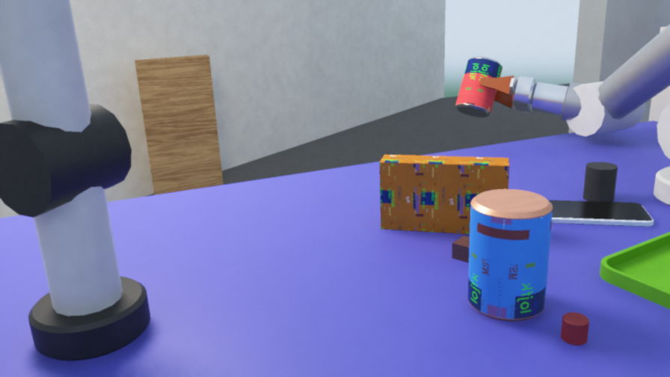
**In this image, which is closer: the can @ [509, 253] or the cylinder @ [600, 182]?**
the can

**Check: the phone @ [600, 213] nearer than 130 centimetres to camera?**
yes

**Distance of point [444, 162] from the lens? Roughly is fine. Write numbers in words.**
seventy-four centimetres

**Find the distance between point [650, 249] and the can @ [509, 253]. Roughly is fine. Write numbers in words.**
twenty-five centimetres

